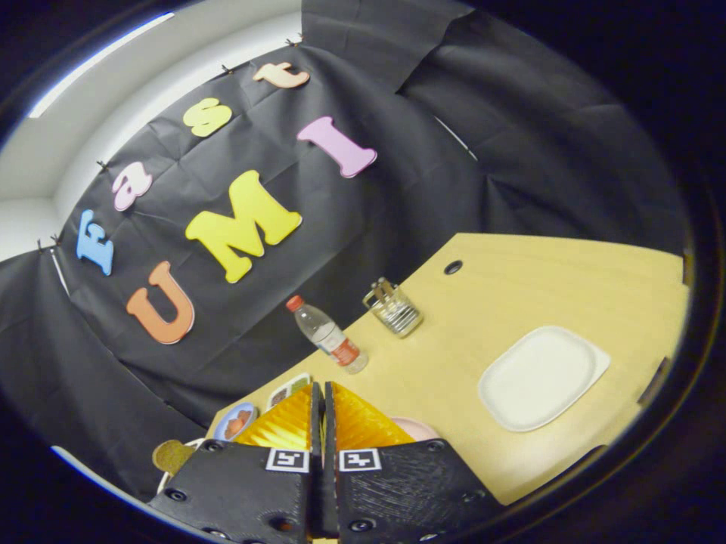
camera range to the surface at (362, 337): 63.8 cm
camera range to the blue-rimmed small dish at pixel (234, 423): 49.8 cm
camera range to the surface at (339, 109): 74.8 cm
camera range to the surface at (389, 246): 87.5 cm
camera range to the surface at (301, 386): 55.4 cm
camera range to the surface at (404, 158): 82.5 cm
